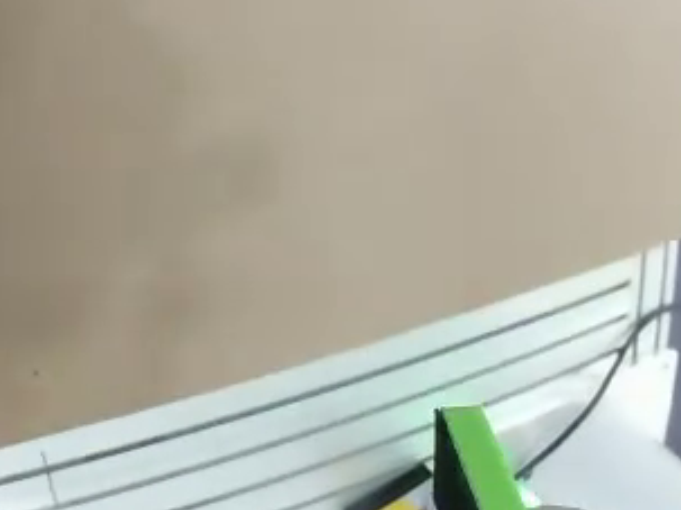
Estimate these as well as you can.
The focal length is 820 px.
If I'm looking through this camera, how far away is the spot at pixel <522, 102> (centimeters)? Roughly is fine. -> 36 cm
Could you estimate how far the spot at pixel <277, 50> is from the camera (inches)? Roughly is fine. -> 12 in
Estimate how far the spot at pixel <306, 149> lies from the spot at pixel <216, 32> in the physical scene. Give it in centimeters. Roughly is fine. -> 6 cm
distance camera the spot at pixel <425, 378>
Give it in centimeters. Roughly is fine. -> 58 cm
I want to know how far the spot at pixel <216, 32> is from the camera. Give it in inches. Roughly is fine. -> 11 in
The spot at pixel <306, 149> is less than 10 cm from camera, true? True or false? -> false
